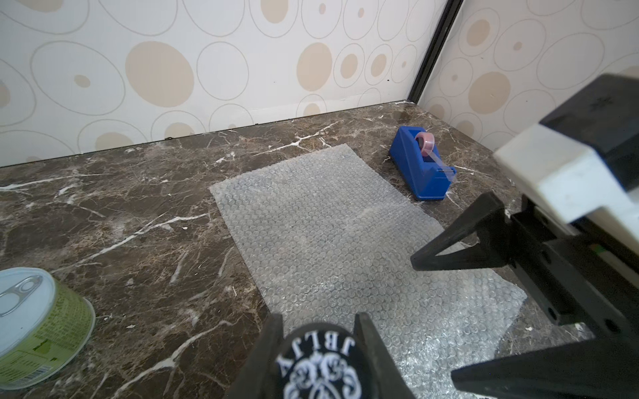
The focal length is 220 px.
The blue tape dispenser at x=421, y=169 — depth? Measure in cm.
It's 41.8 cm away.
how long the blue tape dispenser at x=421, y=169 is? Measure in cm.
Looks like 16.2 cm.
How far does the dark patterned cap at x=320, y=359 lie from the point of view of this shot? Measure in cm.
6.4 cm, roughly.
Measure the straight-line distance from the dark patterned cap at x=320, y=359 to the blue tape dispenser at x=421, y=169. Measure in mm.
It comes to 415 mm.
